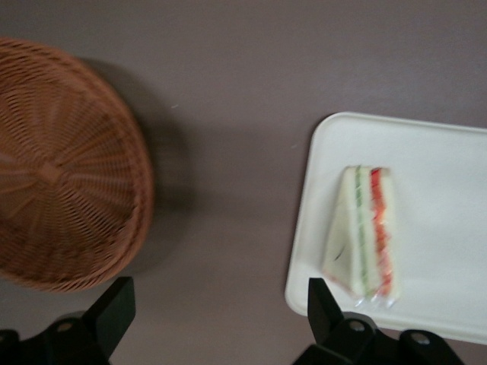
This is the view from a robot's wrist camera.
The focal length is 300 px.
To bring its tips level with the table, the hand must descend 8.2 inches.
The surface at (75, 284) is 2.1 inches above the table.
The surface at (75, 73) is 2.2 inches above the table.
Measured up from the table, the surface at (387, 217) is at 1.8 inches.
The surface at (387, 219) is 1.9 inches above the table.
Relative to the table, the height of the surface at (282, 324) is 0.0 inches.
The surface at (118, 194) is 0.6 inches above the table.
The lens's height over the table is 13.8 inches.
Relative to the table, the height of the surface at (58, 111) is 0.6 inches.
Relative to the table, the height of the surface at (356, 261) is 3.0 inches.
